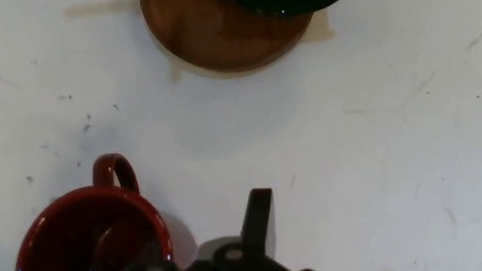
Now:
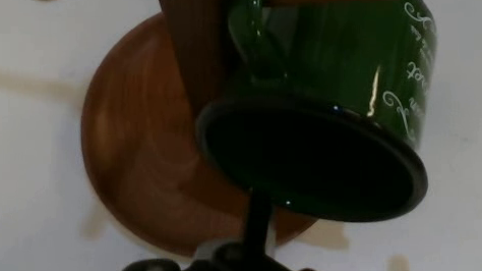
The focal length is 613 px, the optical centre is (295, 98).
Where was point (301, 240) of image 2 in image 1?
[304, 41]
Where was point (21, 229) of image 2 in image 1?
[133, 91]
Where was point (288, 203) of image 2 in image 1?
[283, 11]
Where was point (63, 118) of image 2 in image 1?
[129, 19]
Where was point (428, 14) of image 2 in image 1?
out of view
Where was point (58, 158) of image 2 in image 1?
[136, 44]
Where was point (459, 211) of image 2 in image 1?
out of view
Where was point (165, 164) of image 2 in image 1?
[204, 24]
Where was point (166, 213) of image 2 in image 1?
[216, 51]
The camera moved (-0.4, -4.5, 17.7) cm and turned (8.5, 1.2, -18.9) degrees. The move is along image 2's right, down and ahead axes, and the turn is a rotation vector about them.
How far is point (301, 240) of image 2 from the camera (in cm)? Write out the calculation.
In image 1: (304, 41)
Lens distortion: small
With the camera's turn undone = (304, 41) rotated by (-8.5, -1.2, 18.9) degrees = (294, 134)
Disparity in y = 134 - 240 = -106 px
Pixels from centre = 134 - 98 = 36 px
Depth = (focal length × move down - pixels from centre × move ahead) / disparity = (613 × (-4.5) - 36 × 17.7) / (-106) = (-2758.5 - 637.2) / (-106) = -3395.7 / (-106) = 32.0 cm
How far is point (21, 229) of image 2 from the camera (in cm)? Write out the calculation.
In image 1: (133, 91)
Lens distortion: small
With the camera's turn undone = (133, 91) rotated by (-8.5, -1.2, 18.9) degrees = (115, 126)
Disparity in y = 126 - 229 = -103 px
Pixels from centre = 126 - 98 = 28 px
Depth = (focal length × move down - pixels from centre × move ahead) / disparity = (613 × (-4.5) - 28 × 17.7) / (-103) = (-2758.5 - 495.6) / (-103) = -3254.1 / (-103) = 31.6 cm
